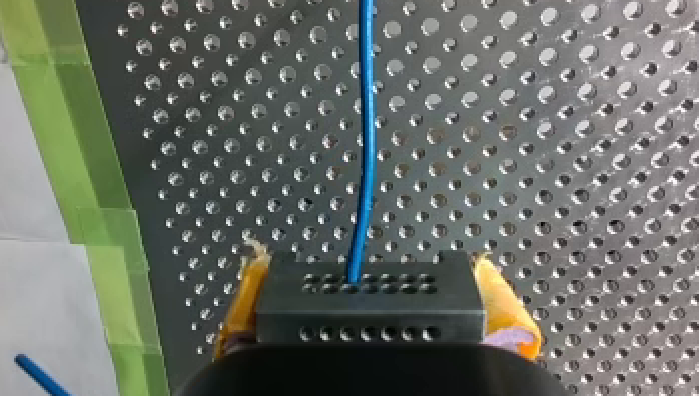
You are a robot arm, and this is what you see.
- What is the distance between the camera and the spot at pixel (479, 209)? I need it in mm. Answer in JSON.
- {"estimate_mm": 354}
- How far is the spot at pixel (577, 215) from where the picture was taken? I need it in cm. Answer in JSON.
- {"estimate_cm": 34.7}
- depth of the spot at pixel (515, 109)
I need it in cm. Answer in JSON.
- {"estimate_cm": 32.7}
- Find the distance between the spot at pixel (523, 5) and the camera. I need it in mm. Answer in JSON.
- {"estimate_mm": 305}
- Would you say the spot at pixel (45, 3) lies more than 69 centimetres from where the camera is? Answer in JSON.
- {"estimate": false}
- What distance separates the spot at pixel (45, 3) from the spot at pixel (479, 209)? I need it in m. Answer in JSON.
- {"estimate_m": 0.272}
